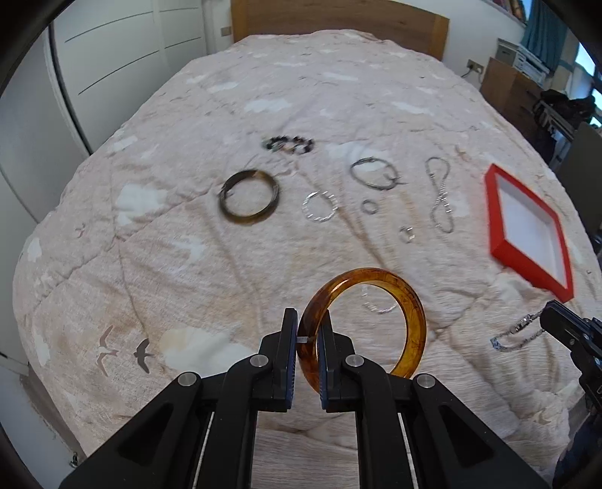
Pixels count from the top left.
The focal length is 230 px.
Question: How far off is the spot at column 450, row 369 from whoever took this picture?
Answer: The camera is 0.174 m from the spot at column 450, row 369.

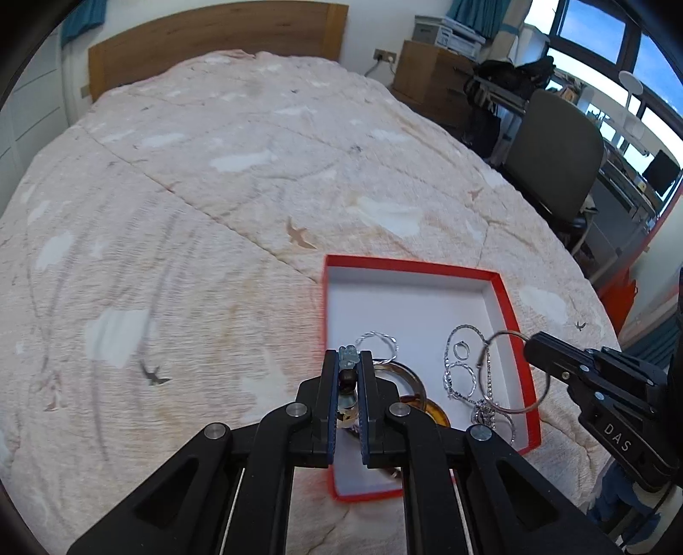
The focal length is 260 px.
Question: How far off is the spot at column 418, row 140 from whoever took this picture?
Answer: The camera is 0.559 m from the spot at column 418, row 140.

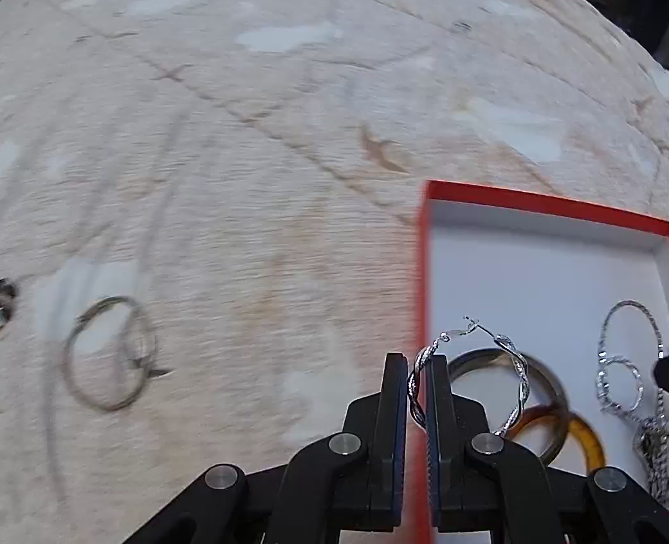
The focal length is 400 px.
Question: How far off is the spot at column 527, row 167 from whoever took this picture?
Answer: The camera is 0.274 m from the spot at column 527, row 167.

